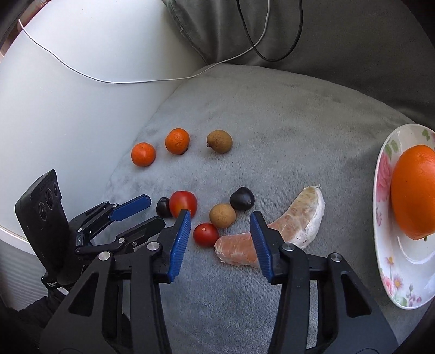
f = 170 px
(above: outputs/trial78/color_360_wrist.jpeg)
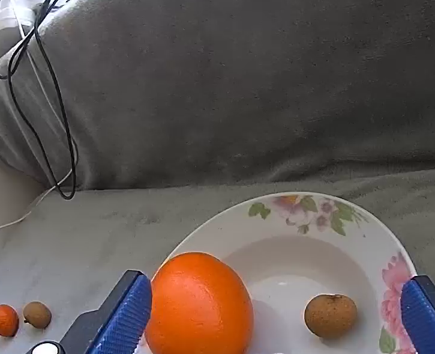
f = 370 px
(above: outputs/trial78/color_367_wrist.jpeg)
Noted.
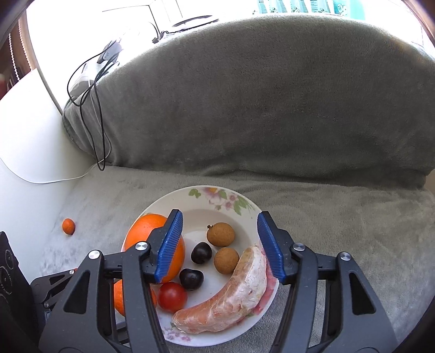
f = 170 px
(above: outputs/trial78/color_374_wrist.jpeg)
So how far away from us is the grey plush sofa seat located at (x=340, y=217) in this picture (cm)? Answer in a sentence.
The depth at the grey plush sofa seat located at (x=340, y=217) is 15.0 centimetres.

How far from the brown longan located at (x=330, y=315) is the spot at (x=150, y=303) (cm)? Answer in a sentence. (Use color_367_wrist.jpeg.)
The distance of the spot at (x=150, y=303) from the brown longan located at (x=330, y=315) is about 10.7 centimetres.

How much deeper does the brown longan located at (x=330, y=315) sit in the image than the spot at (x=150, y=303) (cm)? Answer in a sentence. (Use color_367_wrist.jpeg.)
The brown longan located at (x=330, y=315) is farther from the camera than the spot at (x=150, y=303) by 6.3 centimetres.

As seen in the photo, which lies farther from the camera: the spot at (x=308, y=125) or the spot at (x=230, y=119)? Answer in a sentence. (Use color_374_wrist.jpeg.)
Of the two, the spot at (x=308, y=125) and the spot at (x=230, y=119), the farther is the spot at (x=230, y=119).

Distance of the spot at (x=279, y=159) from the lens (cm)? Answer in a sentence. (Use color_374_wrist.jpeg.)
The spot at (x=279, y=159) has a depth from the camera of 21.1 centimetres.

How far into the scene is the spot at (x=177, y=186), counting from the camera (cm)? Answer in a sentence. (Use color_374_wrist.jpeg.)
Relative to the camera, the spot at (x=177, y=186) sits at a depth of 25.2 centimetres.

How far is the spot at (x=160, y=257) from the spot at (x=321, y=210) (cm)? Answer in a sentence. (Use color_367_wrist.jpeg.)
Between the spot at (x=160, y=257) and the spot at (x=321, y=210), the distance is 15.0 centimetres.

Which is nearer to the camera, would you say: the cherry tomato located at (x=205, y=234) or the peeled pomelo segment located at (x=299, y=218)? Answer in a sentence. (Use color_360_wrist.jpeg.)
Between the cherry tomato located at (x=205, y=234) and the peeled pomelo segment located at (x=299, y=218), the one that comes first in depth is the peeled pomelo segment.

